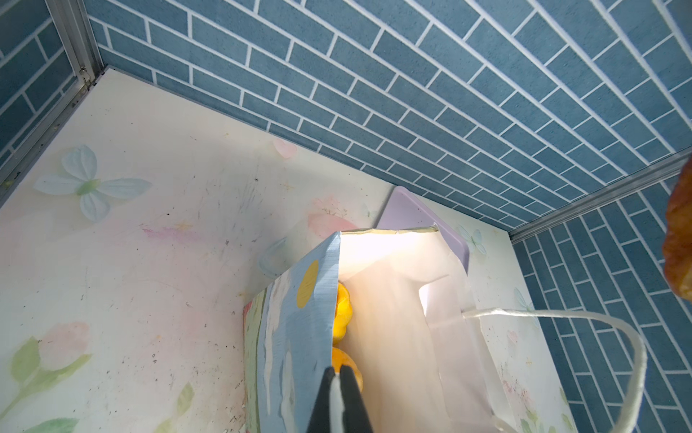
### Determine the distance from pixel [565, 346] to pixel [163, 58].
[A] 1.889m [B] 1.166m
[B]

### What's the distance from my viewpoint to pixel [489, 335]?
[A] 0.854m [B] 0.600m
[B]

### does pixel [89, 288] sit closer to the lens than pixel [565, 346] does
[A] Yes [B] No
[A]

